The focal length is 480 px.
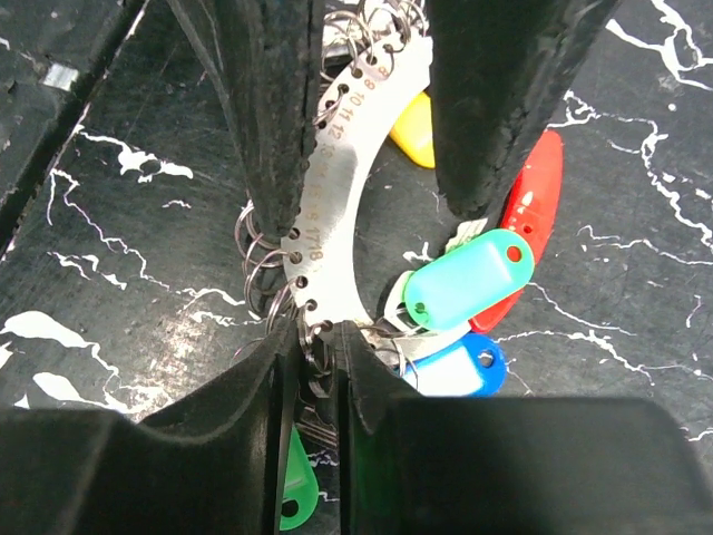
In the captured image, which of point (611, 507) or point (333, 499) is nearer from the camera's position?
point (611, 507)

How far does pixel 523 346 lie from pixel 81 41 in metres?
0.195

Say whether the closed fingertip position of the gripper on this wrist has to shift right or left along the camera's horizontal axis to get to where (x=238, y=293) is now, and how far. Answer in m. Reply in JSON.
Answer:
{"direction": "left", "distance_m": 0.026}

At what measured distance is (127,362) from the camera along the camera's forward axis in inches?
5.93

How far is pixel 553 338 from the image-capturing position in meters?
0.172

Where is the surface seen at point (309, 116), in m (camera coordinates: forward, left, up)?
(0.069, 0.007, 0.021)

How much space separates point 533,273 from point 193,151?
129 mm

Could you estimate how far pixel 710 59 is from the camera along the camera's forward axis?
0.209 meters

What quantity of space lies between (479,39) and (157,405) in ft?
0.442

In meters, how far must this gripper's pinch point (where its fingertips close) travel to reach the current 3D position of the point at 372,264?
0.034

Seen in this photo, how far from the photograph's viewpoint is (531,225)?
6.81 inches

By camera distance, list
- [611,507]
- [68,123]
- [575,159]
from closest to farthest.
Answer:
[611,507], [68,123], [575,159]

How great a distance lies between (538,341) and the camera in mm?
171

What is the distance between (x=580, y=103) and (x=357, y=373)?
0.159 m

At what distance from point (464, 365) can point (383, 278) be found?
39mm

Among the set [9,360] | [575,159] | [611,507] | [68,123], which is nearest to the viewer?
[611,507]

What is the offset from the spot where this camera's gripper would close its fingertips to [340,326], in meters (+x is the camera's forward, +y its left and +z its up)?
(0.001, -0.008, 0.001)

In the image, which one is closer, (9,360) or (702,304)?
(9,360)

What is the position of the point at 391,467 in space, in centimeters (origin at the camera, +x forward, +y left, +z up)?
(4.3, -0.3, -1.8)

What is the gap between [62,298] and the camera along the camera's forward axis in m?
0.152

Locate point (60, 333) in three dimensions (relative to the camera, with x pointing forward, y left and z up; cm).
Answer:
(15.0, 9.5, -2.1)

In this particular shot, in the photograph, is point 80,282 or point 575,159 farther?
point 575,159

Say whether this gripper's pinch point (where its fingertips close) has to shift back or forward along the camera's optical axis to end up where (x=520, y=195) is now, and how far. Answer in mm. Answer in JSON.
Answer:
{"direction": "forward", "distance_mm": 26}

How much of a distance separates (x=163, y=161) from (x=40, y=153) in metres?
0.043

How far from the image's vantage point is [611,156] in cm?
19.2

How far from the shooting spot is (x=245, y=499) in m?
0.076

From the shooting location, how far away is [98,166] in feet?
0.537
